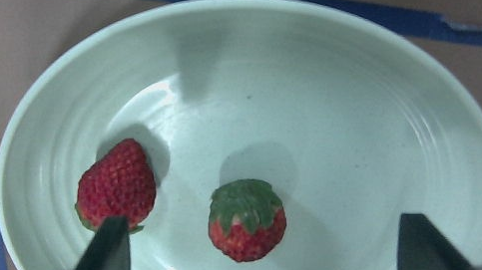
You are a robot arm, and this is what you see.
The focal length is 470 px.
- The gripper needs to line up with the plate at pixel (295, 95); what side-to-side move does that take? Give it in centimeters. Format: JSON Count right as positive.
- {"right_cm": 1.2}
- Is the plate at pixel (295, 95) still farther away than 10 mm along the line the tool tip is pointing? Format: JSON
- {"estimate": true}
